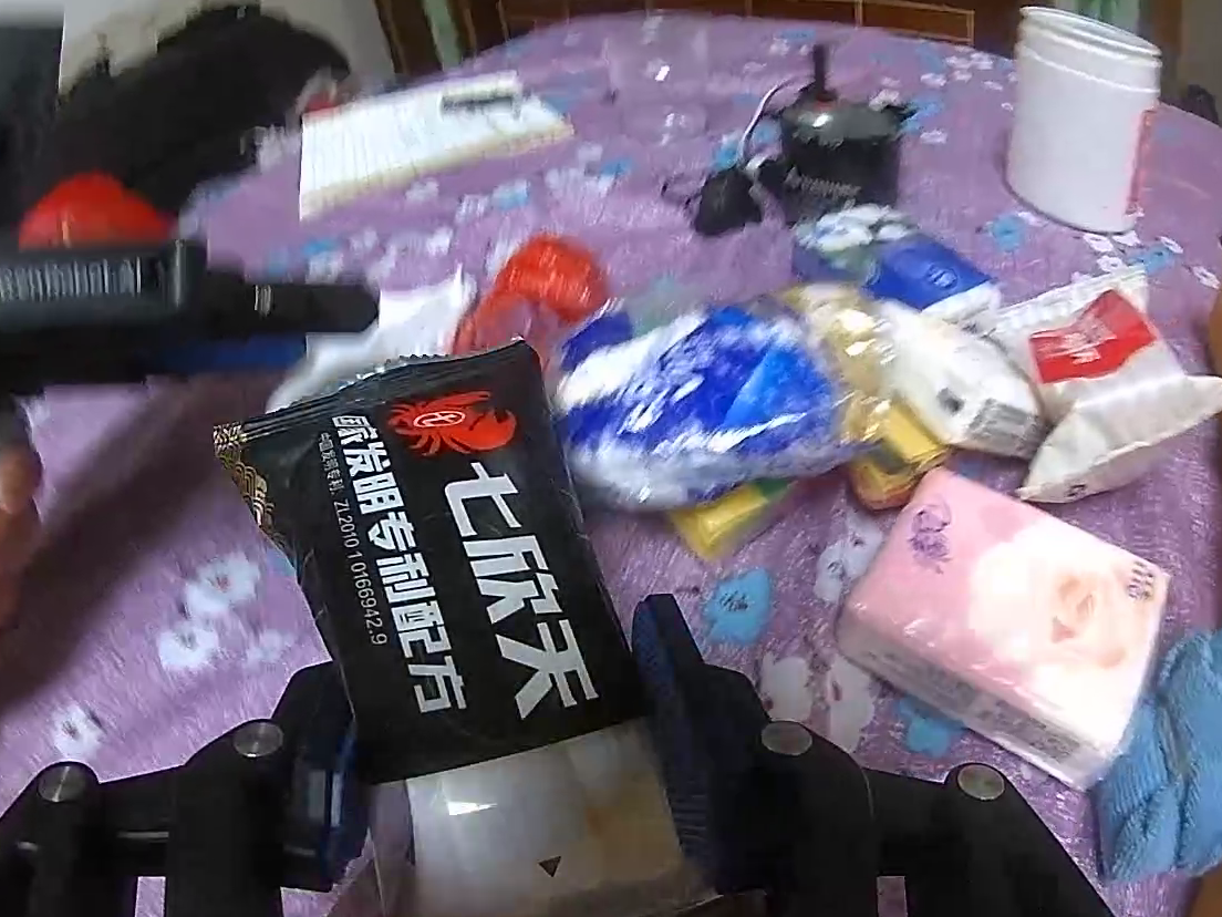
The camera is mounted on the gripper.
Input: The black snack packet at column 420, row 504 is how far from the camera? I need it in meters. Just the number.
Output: 0.115
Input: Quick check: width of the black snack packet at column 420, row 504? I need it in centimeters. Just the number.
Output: 4.7
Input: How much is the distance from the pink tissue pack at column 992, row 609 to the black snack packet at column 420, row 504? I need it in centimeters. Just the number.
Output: 12.2
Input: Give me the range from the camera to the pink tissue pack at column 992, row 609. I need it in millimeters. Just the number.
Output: 118
